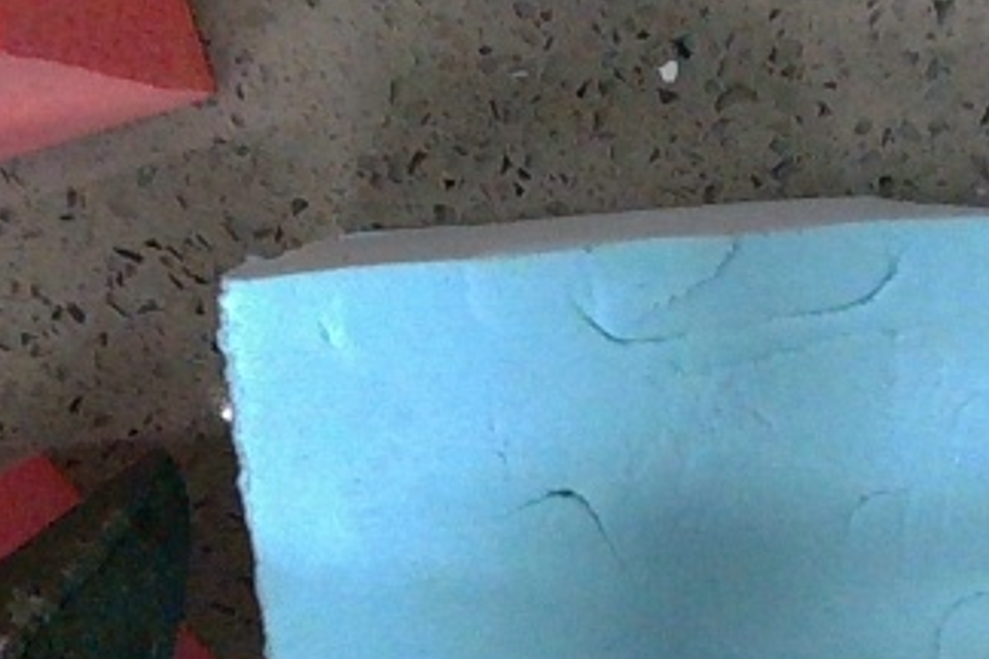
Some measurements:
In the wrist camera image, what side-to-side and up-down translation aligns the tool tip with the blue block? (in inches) Left by 0.1 inches and up by 0.5 inches.
